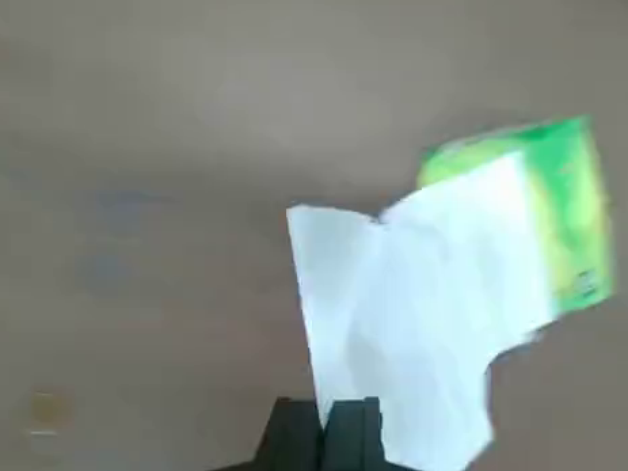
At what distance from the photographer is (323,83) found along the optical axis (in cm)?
38.2

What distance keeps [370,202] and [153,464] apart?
27.4 cm

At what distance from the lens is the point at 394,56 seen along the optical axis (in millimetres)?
376

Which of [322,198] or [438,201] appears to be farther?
[322,198]

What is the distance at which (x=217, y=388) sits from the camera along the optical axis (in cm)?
41.6

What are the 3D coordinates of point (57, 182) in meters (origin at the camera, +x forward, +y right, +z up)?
(0.401, -0.186, 0.038)

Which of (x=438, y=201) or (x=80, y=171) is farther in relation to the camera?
(x=80, y=171)

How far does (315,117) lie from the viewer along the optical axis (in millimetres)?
385

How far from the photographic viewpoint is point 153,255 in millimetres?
404

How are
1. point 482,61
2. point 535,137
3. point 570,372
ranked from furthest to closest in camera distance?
point 570,372
point 482,61
point 535,137

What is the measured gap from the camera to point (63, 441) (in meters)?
0.43

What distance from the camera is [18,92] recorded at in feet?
1.29

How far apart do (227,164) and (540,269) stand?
0.755 ft

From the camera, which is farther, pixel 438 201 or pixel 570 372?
pixel 570 372

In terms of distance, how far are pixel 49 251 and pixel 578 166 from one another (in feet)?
1.25

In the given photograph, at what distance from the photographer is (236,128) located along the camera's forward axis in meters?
0.39

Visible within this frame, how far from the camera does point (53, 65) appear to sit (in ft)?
1.28

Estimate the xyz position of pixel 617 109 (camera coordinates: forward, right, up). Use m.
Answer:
(0.372, 0.224, 0.094)

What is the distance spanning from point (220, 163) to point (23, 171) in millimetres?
143

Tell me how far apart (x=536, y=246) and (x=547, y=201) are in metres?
0.03

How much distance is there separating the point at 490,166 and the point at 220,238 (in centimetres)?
20.1

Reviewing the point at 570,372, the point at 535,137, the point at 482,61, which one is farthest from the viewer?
the point at 570,372

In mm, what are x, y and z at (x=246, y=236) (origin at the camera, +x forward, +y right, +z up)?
(399, -50, -1)
